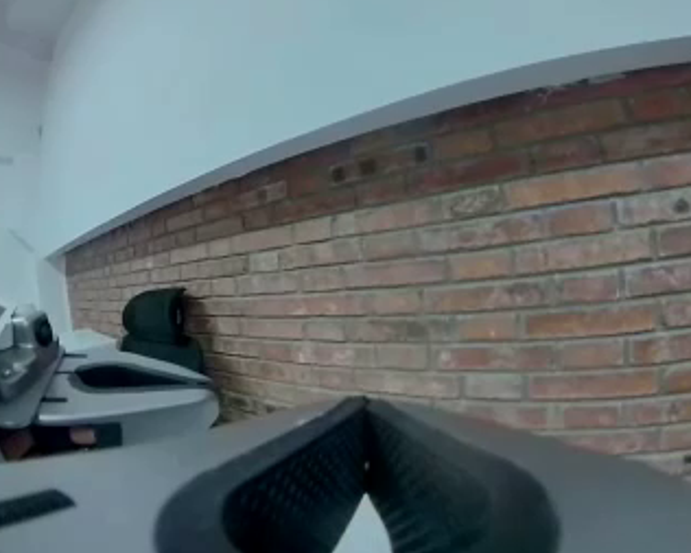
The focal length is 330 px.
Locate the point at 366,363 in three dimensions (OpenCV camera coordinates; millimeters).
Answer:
(42, 188, 703)

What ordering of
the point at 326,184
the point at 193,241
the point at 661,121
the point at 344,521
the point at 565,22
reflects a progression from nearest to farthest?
1. the point at 344,521
2. the point at 565,22
3. the point at 661,121
4. the point at 326,184
5. the point at 193,241

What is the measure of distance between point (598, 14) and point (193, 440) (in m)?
0.581

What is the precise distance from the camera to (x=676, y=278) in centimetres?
37.6

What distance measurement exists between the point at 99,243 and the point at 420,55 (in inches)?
66.61

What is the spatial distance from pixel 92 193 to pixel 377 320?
1235 millimetres

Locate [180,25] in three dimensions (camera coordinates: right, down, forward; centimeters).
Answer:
(-49.7, -70.2, 75.7)

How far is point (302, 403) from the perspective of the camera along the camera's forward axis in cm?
81.6

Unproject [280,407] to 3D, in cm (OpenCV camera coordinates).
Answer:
(-17.4, 34.8, 85.9)

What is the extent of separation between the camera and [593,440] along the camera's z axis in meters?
0.467

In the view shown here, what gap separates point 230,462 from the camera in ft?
0.242

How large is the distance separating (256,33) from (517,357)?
32.95 inches

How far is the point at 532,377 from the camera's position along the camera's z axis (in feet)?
1.713

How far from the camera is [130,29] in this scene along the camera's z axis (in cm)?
94.2

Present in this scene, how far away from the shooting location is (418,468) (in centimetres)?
8.5

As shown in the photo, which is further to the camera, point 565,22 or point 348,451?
point 565,22

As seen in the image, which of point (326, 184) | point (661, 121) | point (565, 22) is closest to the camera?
point (565, 22)

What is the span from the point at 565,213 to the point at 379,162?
0.363 m

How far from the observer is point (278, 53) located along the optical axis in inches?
22.56

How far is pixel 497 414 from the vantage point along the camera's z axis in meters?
0.562

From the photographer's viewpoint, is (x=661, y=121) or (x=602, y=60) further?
(x=661, y=121)

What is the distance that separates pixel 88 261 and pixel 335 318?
1615 mm

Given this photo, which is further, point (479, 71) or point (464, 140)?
point (464, 140)
